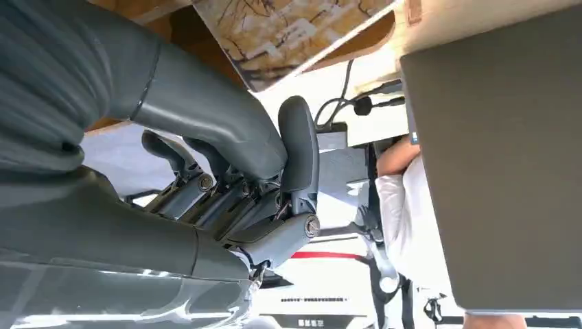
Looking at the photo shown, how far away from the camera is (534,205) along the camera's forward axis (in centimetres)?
16.1

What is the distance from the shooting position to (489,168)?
0.608 ft

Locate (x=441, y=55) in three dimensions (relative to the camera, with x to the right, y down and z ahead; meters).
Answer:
(0.142, -0.106, 0.278)

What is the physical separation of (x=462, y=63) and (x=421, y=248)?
576mm

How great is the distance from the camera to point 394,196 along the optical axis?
0.829m

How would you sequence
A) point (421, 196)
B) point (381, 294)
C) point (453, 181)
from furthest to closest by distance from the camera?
point (381, 294), point (421, 196), point (453, 181)

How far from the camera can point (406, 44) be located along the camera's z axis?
11.43 inches

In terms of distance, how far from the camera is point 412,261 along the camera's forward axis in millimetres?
741

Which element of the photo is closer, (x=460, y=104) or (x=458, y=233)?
(x=458, y=233)

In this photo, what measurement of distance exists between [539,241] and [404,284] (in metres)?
1.833

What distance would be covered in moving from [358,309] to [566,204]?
23.402 feet

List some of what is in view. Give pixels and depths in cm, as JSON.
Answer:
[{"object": "person", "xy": [404, 206], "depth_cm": 80.6}, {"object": "laptop", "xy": [502, 157], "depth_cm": 18.7}]

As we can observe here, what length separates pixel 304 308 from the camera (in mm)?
6780

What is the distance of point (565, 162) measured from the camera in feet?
0.556

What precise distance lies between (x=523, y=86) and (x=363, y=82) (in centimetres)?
16.0

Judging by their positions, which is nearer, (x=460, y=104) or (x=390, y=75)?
(x=460, y=104)

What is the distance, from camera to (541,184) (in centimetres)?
16.7

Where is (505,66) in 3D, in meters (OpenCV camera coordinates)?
(0.172, -0.082, 0.237)
